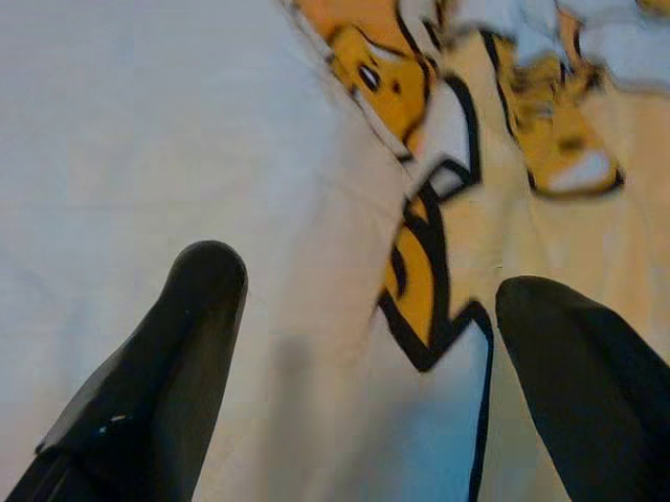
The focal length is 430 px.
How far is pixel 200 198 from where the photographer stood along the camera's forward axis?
23.7 cm

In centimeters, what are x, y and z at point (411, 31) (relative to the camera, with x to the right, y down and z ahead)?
(5.6, -16.7, 31.9)

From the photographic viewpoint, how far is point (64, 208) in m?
0.229

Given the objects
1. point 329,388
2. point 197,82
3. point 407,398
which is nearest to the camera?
point 407,398

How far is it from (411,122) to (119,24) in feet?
0.794

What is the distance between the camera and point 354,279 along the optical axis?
0.699ft

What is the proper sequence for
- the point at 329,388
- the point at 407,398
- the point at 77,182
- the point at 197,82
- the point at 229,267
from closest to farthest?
the point at 229,267, the point at 407,398, the point at 329,388, the point at 77,182, the point at 197,82

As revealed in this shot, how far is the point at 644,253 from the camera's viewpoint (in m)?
0.209

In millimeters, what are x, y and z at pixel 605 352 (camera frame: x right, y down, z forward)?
(43, 16, 68)

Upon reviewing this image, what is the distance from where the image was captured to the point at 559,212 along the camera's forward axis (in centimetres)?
21.5

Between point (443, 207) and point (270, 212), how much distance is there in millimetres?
102

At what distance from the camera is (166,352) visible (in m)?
0.065

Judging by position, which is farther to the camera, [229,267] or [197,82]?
[197,82]

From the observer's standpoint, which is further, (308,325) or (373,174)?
(373,174)

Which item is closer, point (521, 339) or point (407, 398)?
point (521, 339)

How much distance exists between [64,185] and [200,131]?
0.082 meters

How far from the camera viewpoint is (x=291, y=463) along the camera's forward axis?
0.532 ft

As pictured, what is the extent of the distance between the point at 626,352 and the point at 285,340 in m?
0.147

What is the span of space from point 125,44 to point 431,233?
28.7 cm

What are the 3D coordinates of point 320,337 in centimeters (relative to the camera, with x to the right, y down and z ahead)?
(-0.8, 3.8, 19.6)

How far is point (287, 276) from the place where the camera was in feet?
0.702

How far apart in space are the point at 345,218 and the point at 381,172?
0.040 m

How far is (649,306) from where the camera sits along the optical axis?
189 mm
